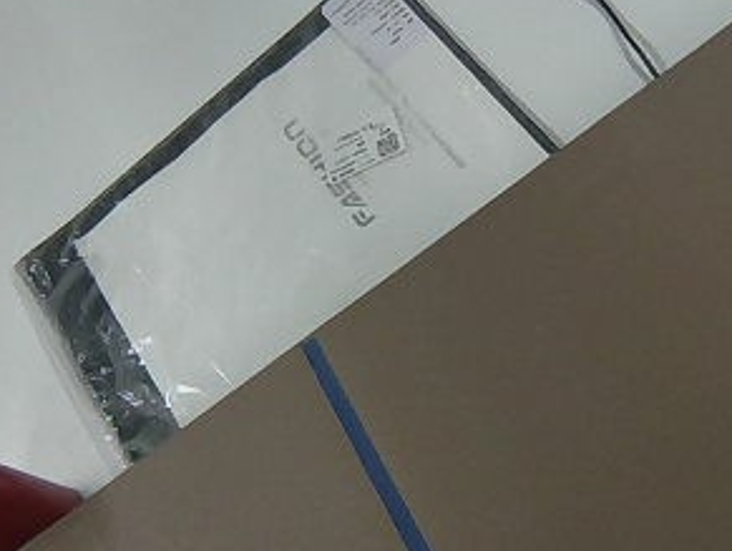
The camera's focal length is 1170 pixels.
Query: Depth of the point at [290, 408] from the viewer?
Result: about 65.5 cm
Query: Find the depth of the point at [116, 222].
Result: about 91.3 cm
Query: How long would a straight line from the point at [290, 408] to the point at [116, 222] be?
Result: about 31.5 cm
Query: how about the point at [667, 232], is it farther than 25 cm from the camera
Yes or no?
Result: yes
